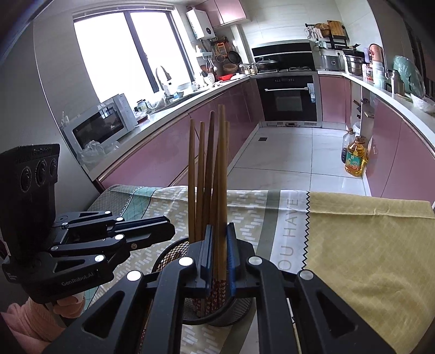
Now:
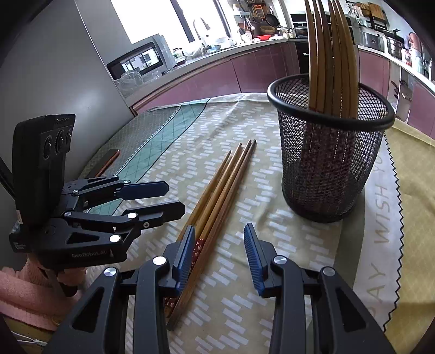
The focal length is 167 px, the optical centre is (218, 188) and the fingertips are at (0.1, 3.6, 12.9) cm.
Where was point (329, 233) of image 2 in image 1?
[219, 334]
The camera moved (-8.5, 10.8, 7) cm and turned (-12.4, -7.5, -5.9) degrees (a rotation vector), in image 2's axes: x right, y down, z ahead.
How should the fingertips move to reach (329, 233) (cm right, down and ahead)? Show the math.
Match in image 1: (219, 334)
Lens distortion: too large to triangulate
Depth ≈ 11.3 cm
Right of the camera ≈ 9.2 cm
Down from the camera ≈ 3.7 cm
Offset = (right, down, depth) - fingertips = (9.2, 3.7, 11.3) - (0.1, 3.6, 12.9) = (9.1, 0.1, -1.6) cm
Between the fingers? no
